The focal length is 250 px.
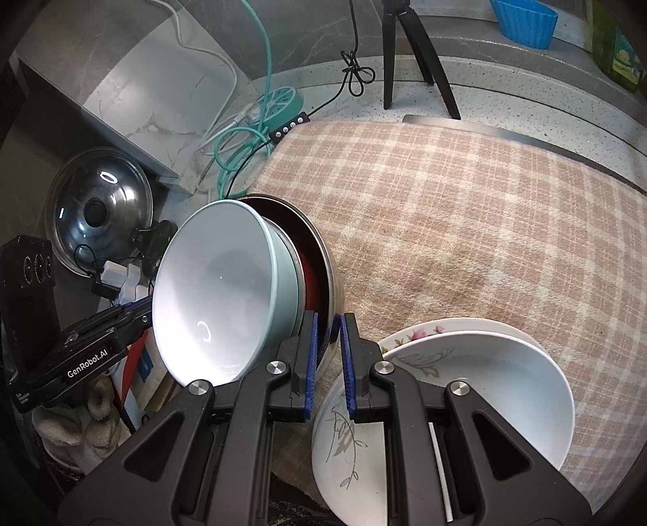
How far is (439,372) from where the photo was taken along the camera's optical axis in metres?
0.139

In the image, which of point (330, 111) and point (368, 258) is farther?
point (330, 111)

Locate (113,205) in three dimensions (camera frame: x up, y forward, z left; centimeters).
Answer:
(11.5, 41.1, 48.8)

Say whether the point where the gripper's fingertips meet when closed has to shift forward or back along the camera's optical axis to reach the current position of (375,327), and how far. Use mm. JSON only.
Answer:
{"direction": "forward", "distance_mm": 68}

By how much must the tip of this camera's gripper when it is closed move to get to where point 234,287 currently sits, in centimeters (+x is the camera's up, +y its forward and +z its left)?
(1.6, 2.4, 6.0)

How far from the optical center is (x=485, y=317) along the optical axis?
16.3 cm

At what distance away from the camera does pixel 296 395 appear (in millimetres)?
69

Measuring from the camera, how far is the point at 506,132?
0.227 metres

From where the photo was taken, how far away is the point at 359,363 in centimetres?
8.2

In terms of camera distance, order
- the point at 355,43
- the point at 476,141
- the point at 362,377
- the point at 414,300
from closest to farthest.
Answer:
the point at 362,377
the point at 414,300
the point at 476,141
the point at 355,43

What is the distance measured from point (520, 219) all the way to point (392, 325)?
151 mm

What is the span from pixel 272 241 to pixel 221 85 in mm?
534

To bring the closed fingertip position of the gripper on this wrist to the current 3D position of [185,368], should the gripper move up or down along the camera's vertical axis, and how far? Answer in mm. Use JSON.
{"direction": "down", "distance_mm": 31}

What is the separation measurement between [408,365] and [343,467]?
9.6cm

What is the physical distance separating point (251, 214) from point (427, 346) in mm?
123

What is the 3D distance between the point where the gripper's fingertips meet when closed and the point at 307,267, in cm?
3.2

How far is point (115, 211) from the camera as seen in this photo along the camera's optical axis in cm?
41.9

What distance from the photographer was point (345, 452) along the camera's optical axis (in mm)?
140

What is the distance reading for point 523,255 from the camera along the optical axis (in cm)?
16.1

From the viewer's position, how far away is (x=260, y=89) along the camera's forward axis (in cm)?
49.0

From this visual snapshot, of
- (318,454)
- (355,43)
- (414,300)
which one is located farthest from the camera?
(355,43)

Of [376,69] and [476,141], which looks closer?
[476,141]

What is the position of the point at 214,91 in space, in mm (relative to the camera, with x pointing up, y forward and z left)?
(362, 424, 243)

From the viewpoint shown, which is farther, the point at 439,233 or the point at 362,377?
the point at 439,233

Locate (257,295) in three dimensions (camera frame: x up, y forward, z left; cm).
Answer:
(-2.4, 14.6, 4.1)

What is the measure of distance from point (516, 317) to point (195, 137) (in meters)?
0.593

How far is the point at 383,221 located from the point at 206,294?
0.165 meters
